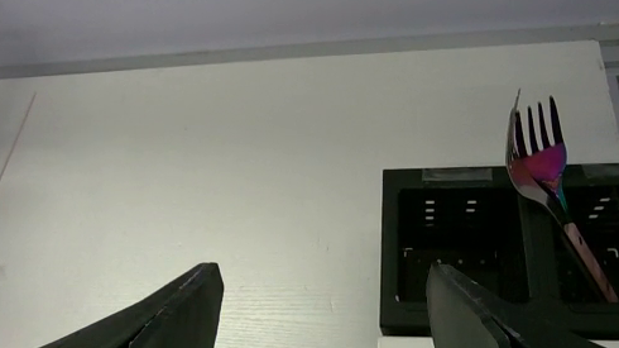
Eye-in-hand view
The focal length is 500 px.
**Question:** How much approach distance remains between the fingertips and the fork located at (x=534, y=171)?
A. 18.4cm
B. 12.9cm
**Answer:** B.

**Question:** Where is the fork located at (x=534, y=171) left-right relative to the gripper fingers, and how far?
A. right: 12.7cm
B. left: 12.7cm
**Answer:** A.

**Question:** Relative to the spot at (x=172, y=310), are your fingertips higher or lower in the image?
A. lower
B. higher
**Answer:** B.

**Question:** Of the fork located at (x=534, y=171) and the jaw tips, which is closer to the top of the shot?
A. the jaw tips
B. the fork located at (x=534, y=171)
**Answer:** B.

